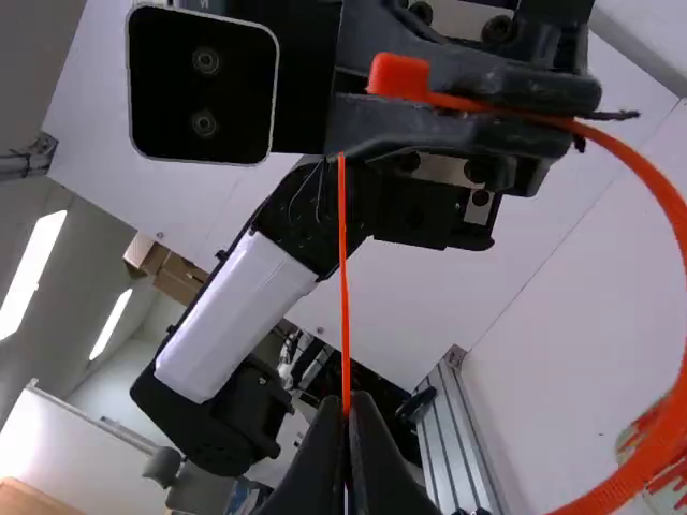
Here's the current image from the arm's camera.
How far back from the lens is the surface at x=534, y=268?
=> 84.9 cm
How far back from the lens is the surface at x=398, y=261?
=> 85.9 cm
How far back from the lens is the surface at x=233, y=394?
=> 36.6 cm
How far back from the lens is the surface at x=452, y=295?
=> 87.7 cm
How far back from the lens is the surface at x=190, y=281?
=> 281.3 cm
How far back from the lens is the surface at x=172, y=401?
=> 34.0 cm
